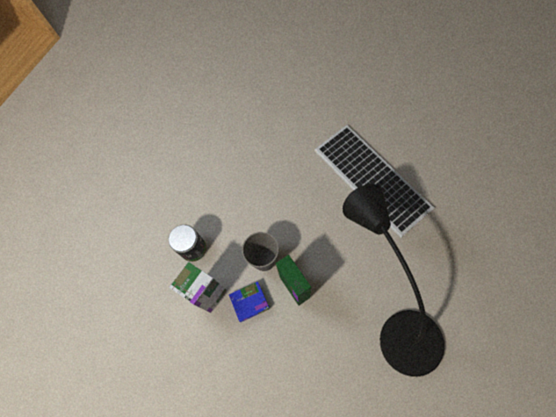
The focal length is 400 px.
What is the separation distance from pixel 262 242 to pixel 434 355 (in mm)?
508

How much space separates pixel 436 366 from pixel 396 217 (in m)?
0.39

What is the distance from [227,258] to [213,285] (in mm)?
167

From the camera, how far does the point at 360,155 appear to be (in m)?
1.16

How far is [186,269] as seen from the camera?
2.977ft

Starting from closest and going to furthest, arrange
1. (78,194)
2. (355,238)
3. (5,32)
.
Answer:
(355,238)
(78,194)
(5,32)

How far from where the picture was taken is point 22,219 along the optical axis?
1168mm

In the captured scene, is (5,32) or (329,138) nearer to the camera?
(329,138)

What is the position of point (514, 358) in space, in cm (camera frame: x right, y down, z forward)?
(57.9, 36.8, 95.7)

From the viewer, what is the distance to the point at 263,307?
1.01m

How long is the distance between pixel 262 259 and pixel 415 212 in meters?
0.44

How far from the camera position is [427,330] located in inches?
38.41

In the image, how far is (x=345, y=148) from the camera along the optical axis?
1.17 meters

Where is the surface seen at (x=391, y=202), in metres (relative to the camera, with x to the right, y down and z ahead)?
(0.317, -0.018, 1.101)

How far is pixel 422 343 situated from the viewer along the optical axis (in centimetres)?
96.6

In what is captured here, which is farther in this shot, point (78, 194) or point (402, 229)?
point (78, 194)

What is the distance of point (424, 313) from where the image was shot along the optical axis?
807 mm
